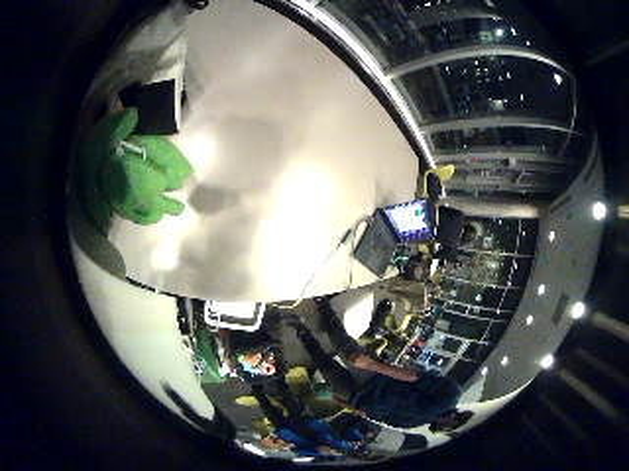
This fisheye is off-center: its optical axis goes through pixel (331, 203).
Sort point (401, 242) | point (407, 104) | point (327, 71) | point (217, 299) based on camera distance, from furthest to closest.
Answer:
point (407, 104)
point (401, 242)
point (327, 71)
point (217, 299)

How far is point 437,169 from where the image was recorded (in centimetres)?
196.5

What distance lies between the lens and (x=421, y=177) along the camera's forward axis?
3273 mm

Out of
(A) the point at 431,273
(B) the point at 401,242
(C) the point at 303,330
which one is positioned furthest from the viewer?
(A) the point at 431,273

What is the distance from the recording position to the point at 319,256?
1.585 ft

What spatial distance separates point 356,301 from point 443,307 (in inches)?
201.94

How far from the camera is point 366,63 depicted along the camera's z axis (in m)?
1.212

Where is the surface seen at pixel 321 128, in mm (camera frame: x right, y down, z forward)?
(-41, -228, 462)

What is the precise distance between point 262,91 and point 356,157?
413 mm

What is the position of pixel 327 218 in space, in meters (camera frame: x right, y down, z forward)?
(-0.022, 0.074, 0.499)

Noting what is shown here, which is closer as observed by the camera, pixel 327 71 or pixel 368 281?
pixel 327 71

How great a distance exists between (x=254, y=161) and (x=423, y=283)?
168.0cm

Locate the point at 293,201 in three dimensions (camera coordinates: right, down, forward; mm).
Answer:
(-114, 11, 413)

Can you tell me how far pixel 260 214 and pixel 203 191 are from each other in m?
0.148

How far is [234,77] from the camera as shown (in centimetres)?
26.3

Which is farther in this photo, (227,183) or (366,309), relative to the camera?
(366,309)

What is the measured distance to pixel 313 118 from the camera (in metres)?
0.438

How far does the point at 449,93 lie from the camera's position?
186.0cm

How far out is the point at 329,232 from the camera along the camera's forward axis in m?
0.507

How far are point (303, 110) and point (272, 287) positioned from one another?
0.540 metres

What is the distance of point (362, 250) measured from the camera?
62.0 cm

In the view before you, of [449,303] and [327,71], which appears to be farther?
[449,303]

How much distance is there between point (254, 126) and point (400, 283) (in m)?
1.787
